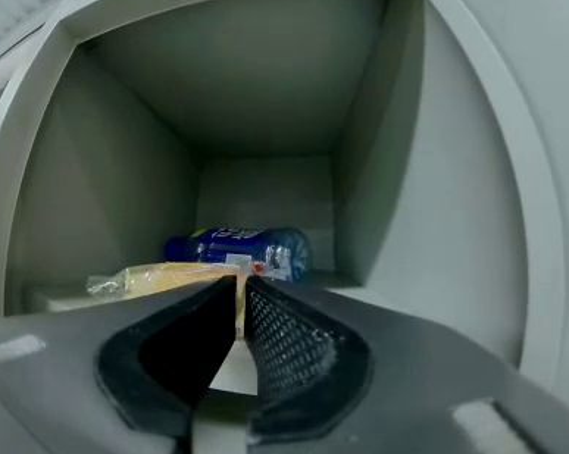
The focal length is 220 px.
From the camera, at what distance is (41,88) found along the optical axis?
0.076m

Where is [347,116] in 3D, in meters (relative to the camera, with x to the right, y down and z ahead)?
(0.098, -0.156, 0.299)

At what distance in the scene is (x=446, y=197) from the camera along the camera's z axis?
11.6 centimetres

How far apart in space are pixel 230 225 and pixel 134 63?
354 millimetres

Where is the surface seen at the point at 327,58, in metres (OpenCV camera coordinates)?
(0.049, -0.163, 0.180)

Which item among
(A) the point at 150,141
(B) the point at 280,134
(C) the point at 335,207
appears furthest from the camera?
(C) the point at 335,207

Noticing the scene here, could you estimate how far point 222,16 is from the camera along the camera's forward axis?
120 mm

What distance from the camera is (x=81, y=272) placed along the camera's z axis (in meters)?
0.167

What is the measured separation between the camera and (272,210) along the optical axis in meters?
0.466

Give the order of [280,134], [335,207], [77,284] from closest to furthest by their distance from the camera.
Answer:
[77,284] < [280,134] < [335,207]

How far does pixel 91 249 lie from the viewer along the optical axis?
0.180m

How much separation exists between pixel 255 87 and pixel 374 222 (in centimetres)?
20.4

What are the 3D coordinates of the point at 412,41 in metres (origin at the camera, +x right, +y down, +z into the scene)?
(0.092, -0.113, 0.108)

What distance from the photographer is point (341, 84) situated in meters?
0.225

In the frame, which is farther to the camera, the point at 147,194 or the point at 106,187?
the point at 147,194

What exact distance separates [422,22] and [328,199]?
0.378 meters

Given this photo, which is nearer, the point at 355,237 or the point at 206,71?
the point at 206,71

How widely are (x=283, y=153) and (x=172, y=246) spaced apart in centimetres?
28.3

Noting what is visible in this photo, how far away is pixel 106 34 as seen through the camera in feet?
0.359

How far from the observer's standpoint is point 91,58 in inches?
5.00

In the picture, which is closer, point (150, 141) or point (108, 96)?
point (108, 96)

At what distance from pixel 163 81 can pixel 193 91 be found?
0.127ft

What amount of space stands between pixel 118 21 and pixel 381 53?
0.714 feet
